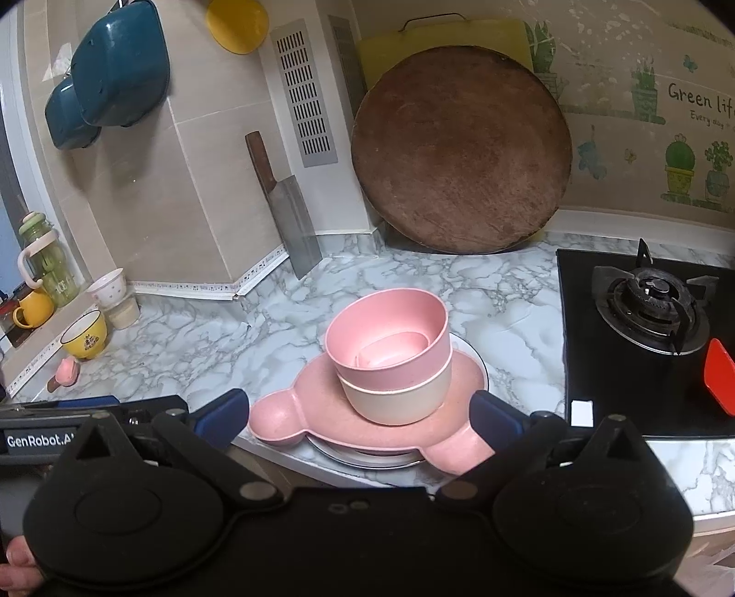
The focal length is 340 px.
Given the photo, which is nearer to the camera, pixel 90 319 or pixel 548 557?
pixel 548 557

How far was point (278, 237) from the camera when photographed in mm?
633

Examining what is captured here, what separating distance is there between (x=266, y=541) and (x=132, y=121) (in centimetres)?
61.4

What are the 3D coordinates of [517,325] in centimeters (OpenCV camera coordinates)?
(21.2, 2.0, 42.4)

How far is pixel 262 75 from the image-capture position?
525 mm

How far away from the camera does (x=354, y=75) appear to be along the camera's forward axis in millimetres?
539

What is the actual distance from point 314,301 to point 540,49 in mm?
636

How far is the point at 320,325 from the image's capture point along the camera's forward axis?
52.3cm

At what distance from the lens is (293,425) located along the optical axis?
315mm

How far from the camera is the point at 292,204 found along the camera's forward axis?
0.63m

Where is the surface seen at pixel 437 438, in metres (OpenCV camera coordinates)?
(0.067, 0.111, 0.278)

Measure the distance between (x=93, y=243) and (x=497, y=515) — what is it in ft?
3.14

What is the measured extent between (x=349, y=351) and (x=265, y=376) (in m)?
0.18

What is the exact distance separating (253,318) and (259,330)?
0.117 feet

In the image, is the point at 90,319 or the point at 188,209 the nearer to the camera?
the point at 188,209

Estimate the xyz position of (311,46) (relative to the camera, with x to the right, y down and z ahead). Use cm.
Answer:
(-8.6, -46.9, 46.7)

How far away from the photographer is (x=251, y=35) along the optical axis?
450 millimetres

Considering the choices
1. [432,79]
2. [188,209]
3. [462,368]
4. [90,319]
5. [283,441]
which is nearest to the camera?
[283,441]

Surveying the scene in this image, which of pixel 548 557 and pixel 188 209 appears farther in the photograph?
pixel 188 209

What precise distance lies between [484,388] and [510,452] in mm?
234

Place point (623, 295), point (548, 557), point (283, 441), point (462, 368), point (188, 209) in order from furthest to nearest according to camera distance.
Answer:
1. point (188, 209)
2. point (623, 295)
3. point (462, 368)
4. point (283, 441)
5. point (548, 557)

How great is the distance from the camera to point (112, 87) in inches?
11.47

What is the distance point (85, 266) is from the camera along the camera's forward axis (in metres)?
0.66
